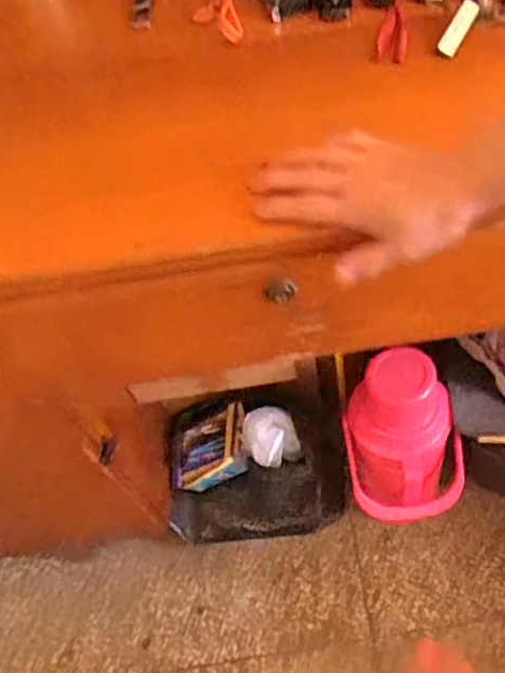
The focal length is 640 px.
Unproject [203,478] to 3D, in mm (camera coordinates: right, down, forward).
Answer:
(-79, 240, 1070)

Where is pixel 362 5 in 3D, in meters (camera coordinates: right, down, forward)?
(0.109, -0.318, 0.647)

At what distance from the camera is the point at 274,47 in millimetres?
633

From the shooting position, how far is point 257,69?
630mm

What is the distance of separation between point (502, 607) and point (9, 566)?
2.866ft

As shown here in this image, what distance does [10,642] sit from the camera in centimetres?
110.4

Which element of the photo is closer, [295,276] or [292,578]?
[295,276]

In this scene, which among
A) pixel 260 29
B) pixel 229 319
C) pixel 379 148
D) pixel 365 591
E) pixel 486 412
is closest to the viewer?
pixel 379 148

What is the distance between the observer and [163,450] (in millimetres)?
1120

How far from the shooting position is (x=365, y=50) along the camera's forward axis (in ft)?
2.029

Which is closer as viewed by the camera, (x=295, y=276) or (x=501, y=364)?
(x=295, y=276)

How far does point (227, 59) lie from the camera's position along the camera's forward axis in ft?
2.110

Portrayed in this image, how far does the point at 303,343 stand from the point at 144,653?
2.347ft

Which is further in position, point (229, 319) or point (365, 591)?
point (365, 591)

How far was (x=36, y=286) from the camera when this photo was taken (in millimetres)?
536

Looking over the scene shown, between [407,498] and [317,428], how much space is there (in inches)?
11.18

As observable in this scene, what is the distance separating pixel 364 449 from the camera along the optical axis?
923 millimetres

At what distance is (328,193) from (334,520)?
779mm

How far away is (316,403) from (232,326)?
1.955 ft

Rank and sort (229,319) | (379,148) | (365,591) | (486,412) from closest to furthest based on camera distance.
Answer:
(379,148) < (229,319) < (486,412) < (365,591)

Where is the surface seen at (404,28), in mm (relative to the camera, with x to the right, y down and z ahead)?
(146, -287, 620)

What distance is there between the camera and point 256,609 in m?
1.071

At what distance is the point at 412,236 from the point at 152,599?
88.9 centimetres
